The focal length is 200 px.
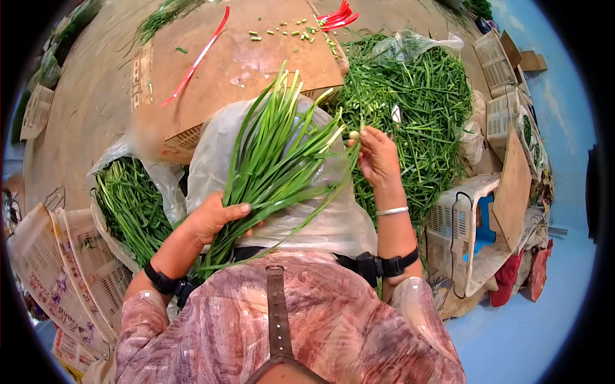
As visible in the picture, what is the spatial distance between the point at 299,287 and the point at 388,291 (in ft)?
0.687

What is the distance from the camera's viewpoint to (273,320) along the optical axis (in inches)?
6.57

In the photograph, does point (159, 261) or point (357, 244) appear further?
point (357, 244)

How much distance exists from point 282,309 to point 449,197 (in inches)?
33.11

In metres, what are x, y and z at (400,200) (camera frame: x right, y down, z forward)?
(0.169, 0.012, 0.308)

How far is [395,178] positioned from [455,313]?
147.7cm

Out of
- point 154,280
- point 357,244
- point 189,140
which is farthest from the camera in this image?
point 189,140

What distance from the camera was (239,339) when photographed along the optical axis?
0.146 m

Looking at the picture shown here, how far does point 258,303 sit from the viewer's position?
0.622 feet

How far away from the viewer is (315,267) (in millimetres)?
242

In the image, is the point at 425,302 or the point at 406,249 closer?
the point at 425,302

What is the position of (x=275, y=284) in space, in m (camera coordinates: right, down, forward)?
(-0.031, 0.106, 0.210)

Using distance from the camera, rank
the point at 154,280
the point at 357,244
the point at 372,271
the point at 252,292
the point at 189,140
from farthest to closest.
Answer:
the point at 189,140 > the point at 357,244 > the point at 372,271 > the point at 154,280 > the point at 252,292

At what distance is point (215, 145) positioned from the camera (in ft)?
1.029

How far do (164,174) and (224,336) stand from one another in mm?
483

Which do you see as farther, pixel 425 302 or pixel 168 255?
pixel 168 255

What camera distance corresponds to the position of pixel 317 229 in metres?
0.341

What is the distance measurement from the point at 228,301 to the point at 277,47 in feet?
1.635

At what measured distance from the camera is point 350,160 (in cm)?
34.3

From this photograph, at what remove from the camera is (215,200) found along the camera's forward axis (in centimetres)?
29.3

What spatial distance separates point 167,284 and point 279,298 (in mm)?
206

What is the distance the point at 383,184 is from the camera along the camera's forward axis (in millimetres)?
314

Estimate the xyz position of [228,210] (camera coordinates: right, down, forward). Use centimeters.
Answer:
(-10.8, 2.5, 27.5)
